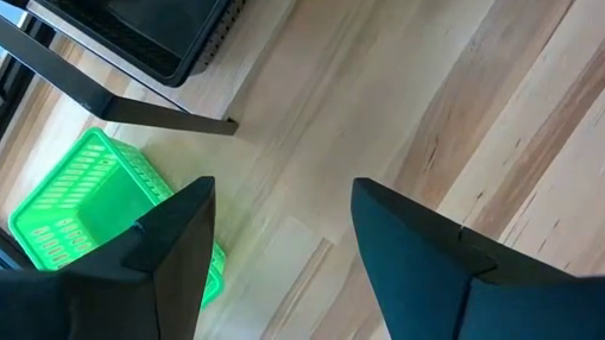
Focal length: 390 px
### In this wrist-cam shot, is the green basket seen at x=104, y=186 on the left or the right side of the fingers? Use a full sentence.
To reach the green basket seen at x=104, y=186, the hand has to go left.

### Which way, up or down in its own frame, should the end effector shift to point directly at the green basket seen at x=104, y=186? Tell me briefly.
You'd move down.

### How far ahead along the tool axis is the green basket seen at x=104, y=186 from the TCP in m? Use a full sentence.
The axial distance from the jaws to the green basket seen at x=104, y=186 is 0.209 meters.

